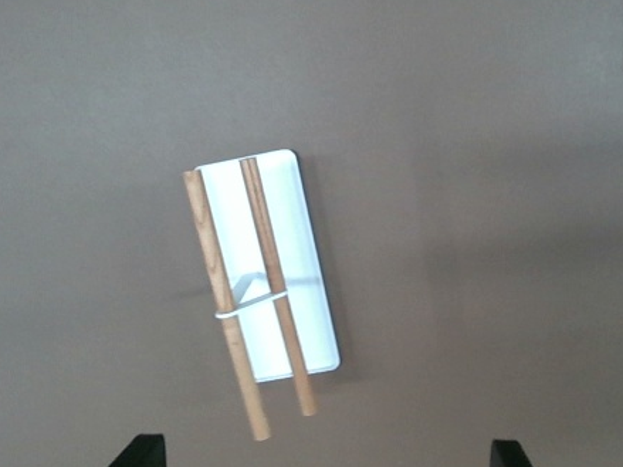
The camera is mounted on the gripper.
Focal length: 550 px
1. Tell me the distance from the viewpoint to pixel column 26, row 128. (in cm)
Around 58.4 centimetres.
2. Need the closer of pixel column 271, row 247 and the tray at column 310, row 273 to the camera.
Pixel column 271, row 247.
3. Tell me: pixel column 317, row 450 or pixel column 317, row 34, which is nearer the camera?
Pixel column 317, row 34.
4. Quick one: depth of pixel column 320, row 268? (in cm)
Around 57.8 centimetres.
